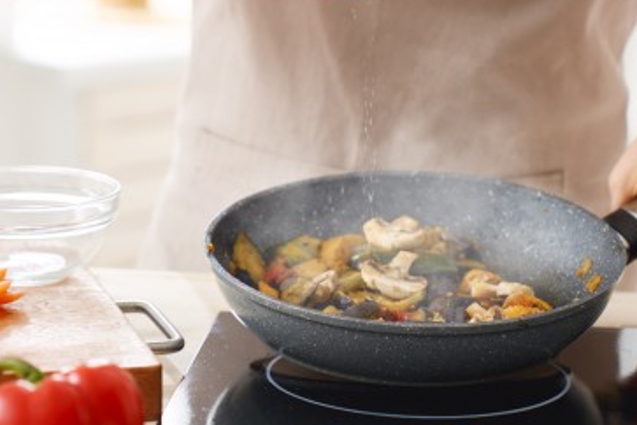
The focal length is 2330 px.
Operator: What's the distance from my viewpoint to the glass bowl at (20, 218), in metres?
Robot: Looks like 1.607 metres.
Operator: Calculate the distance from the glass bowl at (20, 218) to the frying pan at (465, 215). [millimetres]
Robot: That's roughly 309 millimetres.
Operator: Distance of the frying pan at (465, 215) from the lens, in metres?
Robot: About 1.620 metres from the camera.
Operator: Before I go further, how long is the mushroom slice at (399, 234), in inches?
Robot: 1.9 inches end to end.
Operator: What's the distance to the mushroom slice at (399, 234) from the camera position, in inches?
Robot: About 61.1 inches.
